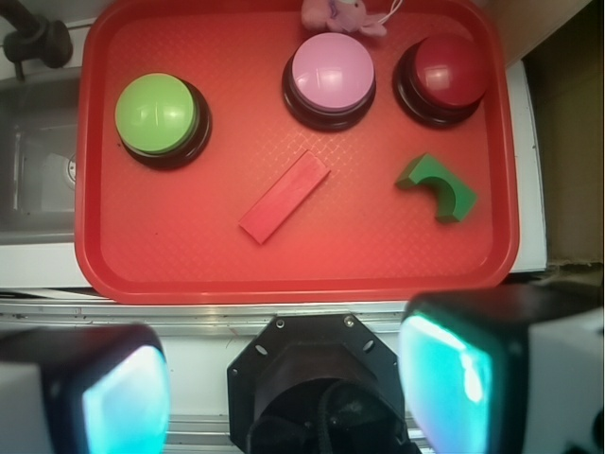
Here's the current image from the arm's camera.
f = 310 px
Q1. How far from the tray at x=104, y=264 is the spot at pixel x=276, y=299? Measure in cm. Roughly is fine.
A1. about 16 cm

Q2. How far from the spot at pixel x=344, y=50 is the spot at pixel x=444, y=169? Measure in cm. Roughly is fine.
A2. about 13 cm

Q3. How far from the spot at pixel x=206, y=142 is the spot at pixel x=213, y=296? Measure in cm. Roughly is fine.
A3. about 14 cm

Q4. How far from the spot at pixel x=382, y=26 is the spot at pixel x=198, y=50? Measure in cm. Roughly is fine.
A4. about 18 cm

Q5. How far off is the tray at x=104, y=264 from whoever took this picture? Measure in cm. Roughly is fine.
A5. about 28 cm

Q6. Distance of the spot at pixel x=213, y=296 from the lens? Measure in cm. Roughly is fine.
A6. about 28 cm

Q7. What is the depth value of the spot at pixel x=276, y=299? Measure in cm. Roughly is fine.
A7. about 28 cm

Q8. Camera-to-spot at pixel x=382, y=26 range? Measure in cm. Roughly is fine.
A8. about 29 cm

